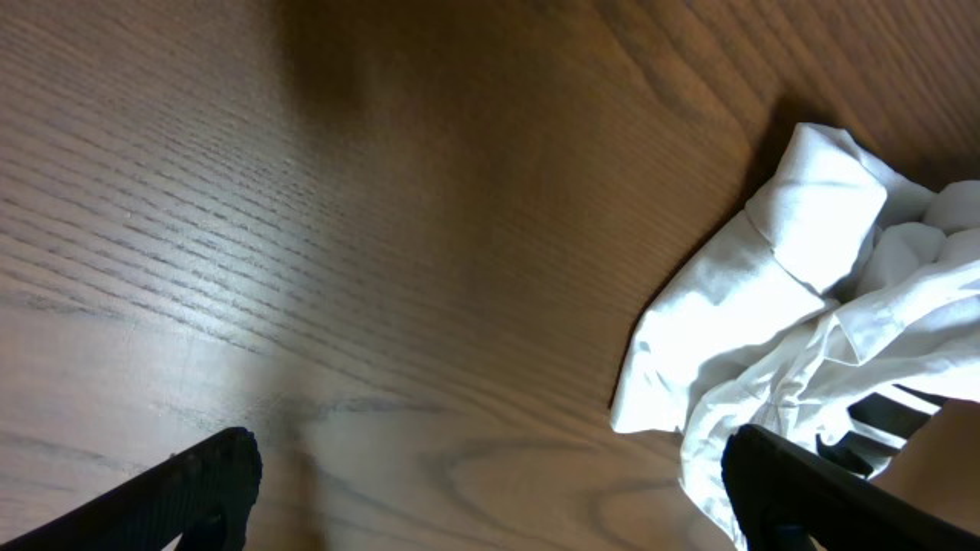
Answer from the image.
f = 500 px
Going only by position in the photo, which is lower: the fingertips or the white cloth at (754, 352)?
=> the fingertips
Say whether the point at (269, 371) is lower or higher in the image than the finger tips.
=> higher
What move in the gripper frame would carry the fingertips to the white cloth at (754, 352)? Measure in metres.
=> right by 0.155 m, then down by 0.098 m, then forward by 0.174 m
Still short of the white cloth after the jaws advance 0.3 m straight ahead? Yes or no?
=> no
